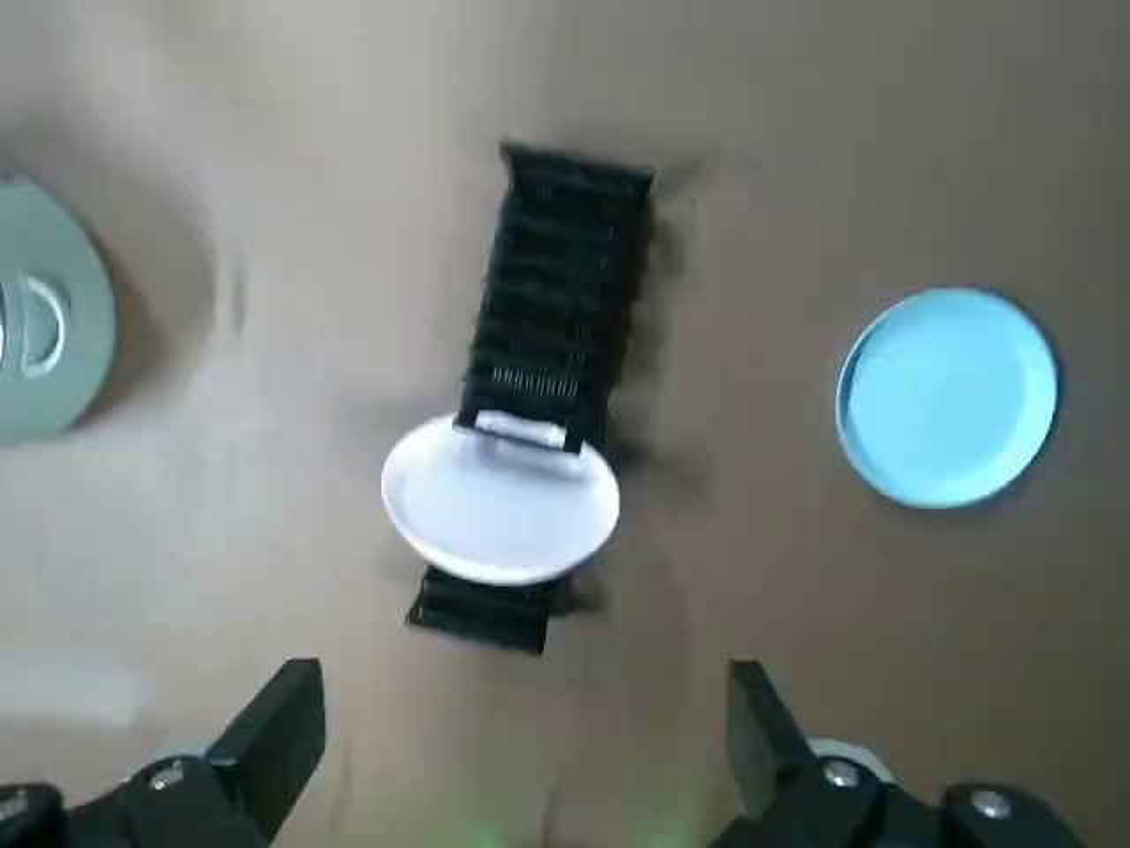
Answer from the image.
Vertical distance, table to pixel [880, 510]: 0.000 m
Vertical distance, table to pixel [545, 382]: 0.037 m
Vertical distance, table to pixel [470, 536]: 0.129 m
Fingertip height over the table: 0.464 m
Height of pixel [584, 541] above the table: 0.116 m
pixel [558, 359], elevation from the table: 0.035 m
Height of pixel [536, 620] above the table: 0.060 m
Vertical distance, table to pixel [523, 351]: 0.033 m
